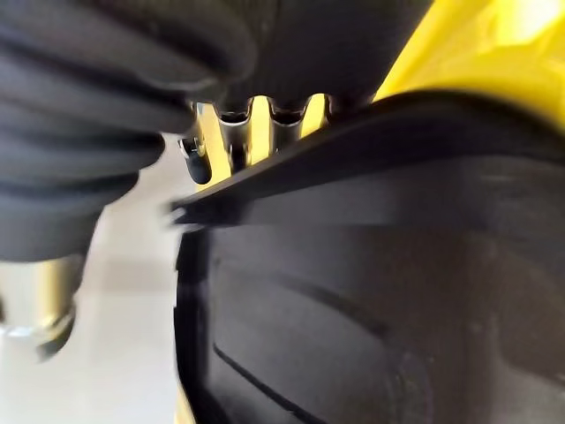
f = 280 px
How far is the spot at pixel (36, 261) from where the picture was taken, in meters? 0.148 m
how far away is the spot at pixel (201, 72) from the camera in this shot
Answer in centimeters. 6.7 cm
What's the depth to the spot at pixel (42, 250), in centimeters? 14.0 cm
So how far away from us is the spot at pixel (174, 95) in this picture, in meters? 0.073 m
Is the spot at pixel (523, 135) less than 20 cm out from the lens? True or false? True
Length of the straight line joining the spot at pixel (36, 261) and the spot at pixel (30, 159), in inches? 3.7 in
